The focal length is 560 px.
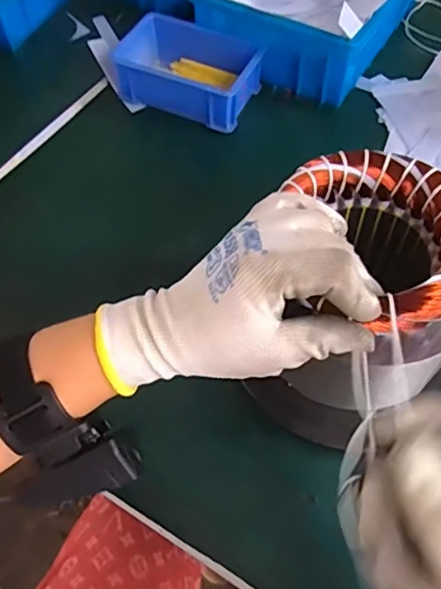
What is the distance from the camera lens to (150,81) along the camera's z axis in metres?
0.563

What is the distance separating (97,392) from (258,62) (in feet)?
1.364

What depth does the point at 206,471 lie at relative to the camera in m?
0.397

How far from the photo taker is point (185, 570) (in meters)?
0.585

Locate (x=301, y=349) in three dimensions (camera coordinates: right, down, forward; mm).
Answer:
(43, 29, 294)

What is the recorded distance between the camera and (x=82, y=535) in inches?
23.23

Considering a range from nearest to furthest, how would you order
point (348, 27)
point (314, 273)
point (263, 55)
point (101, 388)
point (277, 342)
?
point (314, 273), point (277, 342), point (101, 388), point (348, 27), point (263, 55)

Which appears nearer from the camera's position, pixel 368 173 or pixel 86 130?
pixel 368 173

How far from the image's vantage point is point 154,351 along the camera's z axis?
11.68 inches

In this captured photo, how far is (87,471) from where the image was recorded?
1.071 ft

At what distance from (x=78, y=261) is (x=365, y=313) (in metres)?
0.357

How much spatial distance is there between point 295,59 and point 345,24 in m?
0.078

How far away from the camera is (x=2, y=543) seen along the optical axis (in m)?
1.073

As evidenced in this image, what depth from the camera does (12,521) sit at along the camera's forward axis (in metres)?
1.076

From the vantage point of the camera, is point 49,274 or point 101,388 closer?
point 101,388

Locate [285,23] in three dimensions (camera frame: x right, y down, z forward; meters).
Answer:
(0.067, -0.280, 0.563)

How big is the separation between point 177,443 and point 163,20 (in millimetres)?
467

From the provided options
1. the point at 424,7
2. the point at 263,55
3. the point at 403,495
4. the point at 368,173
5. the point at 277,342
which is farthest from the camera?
the point at 424,7

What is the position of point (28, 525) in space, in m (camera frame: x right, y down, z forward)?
(-0.360, 0.432, 1.071)

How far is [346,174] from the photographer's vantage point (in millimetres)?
359

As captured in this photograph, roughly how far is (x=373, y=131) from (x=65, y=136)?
0.330 m

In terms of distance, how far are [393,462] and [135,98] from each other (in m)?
0.494

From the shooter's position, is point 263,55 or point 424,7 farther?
point 424,7
